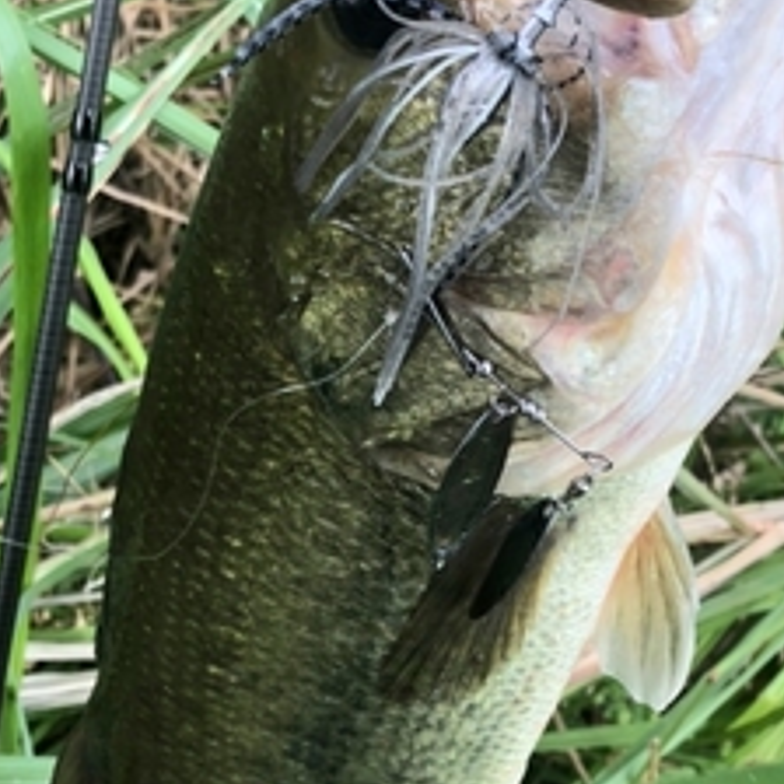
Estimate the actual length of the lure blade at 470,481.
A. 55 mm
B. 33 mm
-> B
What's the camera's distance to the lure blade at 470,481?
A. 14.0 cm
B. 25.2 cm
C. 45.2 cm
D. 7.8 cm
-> C
